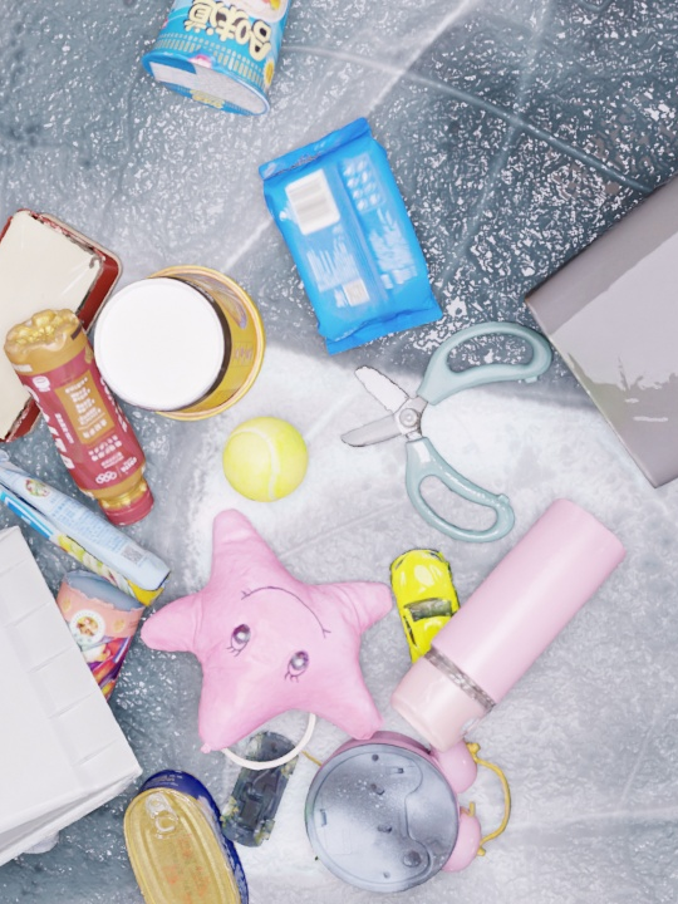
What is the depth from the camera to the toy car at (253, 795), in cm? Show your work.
Opposite edges: (276, 732), (240, 845)
Physical size across the line of sight ≈ 9.4 cm
Size in pixels = √((276 − 240)² + (845 − 732)²) = 119 px
Focal length ≈ 1150 px
Distance = focal length × physical size / size in pixels = 1150 × 9.4 / 119 = 90.8 cm
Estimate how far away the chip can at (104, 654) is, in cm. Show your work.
Opposite edges: (126, 593), (26, 853)
Physical size across the line of sight ≈ 22.1 cm
Size in pixels = √((126 − 26)² + (853 − 593)²) = 279 px
Distance = focal length × physical size / size in pixels = 1150 × 22.1 / 279 = 91.1 cm
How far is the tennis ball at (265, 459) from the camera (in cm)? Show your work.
Opposite edges: (222, 459), (308, 459)
Physical size across the line of sight ≈ 6.5 cm
Size in pixels = 308 − 222 = 86 px
Distance = focal length × physical size / size in pixels = 1150 × 6.5 / 86 = 86.9 cm
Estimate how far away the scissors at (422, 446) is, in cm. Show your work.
Opposite edges: (472, 325), (471, 542)
Physical size across the line of sight ≈ 16.4 cm
Size in pixels = √((472 − 471)² + (542 − 325)²) = 217 px
Distance = focal length × physical size / size in pixels = 1150 × 16.4 / 217 = 86.9 cm
